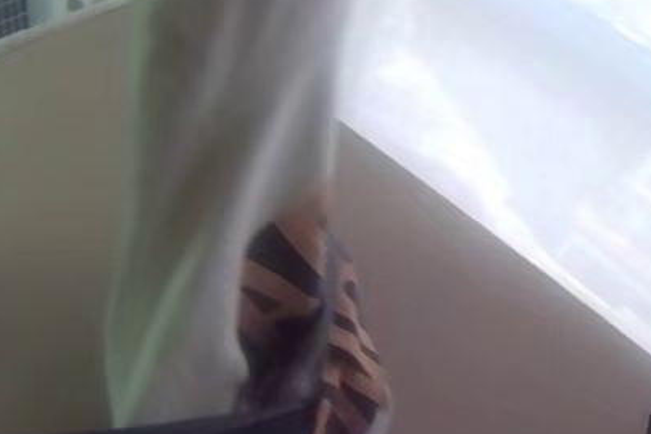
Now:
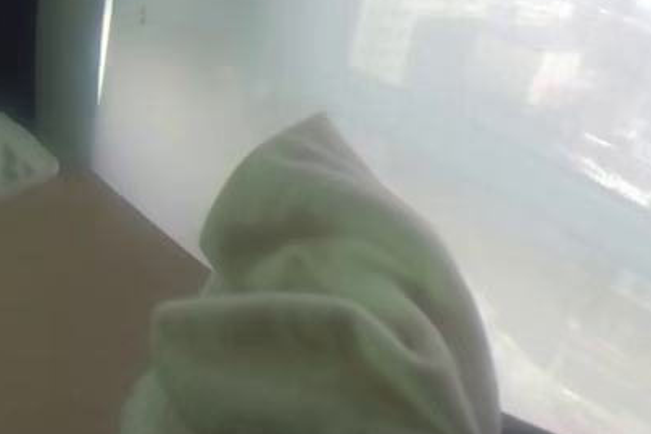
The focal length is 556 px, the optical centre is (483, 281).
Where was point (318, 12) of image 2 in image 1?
out of view
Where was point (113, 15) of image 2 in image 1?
out of view
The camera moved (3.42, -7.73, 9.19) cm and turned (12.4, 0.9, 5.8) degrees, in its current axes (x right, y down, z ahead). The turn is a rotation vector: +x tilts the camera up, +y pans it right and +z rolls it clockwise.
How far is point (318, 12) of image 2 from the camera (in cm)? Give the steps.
In image 1: out of view, so can't triangulate
Estimated depth ≈ 66.7 cm
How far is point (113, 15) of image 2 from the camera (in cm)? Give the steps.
In image 1: out of view, so can't triangulate
Estimated depth ≈ 88.2 cm
